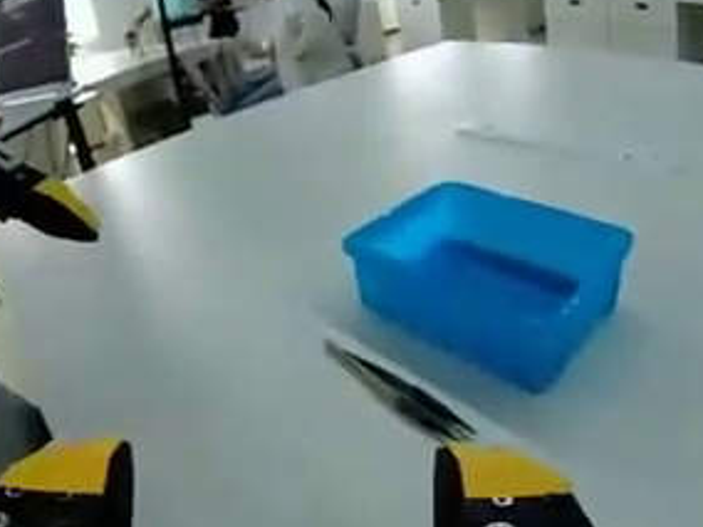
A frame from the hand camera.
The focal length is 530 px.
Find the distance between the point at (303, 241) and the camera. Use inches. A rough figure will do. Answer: 19 inches
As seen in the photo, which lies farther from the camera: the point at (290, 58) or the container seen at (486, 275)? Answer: The point at (290, 58)
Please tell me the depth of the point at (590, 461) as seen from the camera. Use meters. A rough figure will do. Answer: 0.24 meters
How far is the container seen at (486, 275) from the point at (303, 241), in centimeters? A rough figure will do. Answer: 17 centimeters
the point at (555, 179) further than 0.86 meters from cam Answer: No
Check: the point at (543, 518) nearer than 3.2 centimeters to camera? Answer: No
